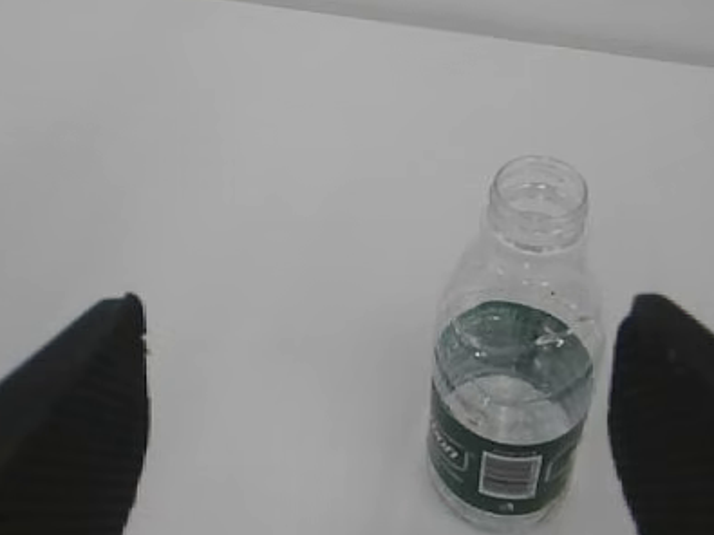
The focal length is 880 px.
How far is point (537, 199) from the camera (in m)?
0.268
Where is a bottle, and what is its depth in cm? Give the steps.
Position in the image: (516, 333)
Edge pixels: (436, 326), (599, 359)
Span in pixels = sqrt((599 - 436)^2 + (359 - 326)^2) = 166 px
Physical span: about 5.6 cm
Depth = focal length * physical span / span in pixels = 880 * 5.6 / 166 = 29.7 cm
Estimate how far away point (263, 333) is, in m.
0.436
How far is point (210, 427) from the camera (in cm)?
39.8
